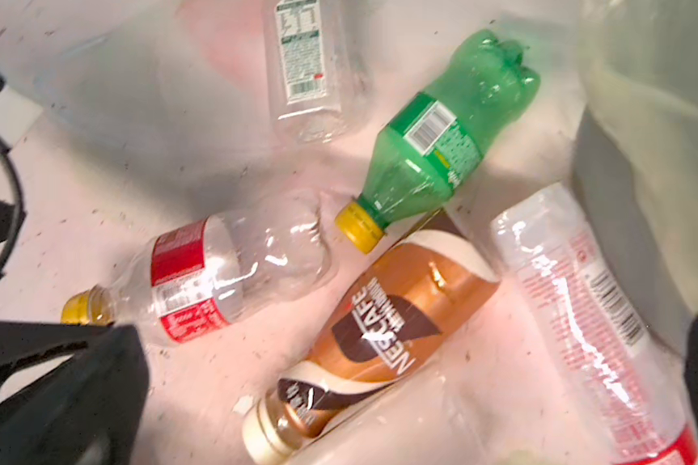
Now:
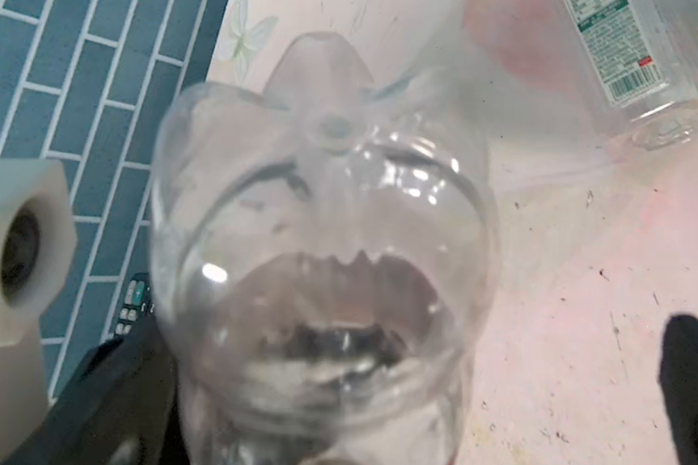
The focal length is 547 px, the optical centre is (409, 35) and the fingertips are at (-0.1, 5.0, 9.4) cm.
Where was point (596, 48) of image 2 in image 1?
[289, 58]
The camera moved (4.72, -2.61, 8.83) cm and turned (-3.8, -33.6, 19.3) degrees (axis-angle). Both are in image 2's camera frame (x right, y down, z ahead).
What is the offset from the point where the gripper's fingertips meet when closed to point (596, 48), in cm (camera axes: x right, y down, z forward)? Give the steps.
Same point in image 1: (289, 58)
Lens distortion: small
Without the rotation = (289, 58) rotated by (3.8, 33.6, -19.3) degrees = (624, 5)
Disparity in y = 5 - 48 = -43 px
Pixels from centre = 5 - 35 = -30 px
Depth = (focal length * move down - pixels from centre * move ahead) / disparity = (547 * (-2.61) - (-30) * 8.83) / (-43) = (-1427.67 - (-264.9)) / (-43) = -1162.77 / (-43) = 27.0 cm
Right of the camera = (x - centre x) * depth / focal length = (596 - 409) * 27.0 / 547 = 9.2 cm
Down from the camera = (y - centre y) * depth / focal length = (48 - 35) * 27.0 / 547 = 0.6 cm
From the fingertips = (right, down, depth) - fingertips = (9.2, 0.6, 27.0) - (-0.1, 5.0, 9.4) = (9.3, -4.4, 17.6) cm
Between the fingers? no
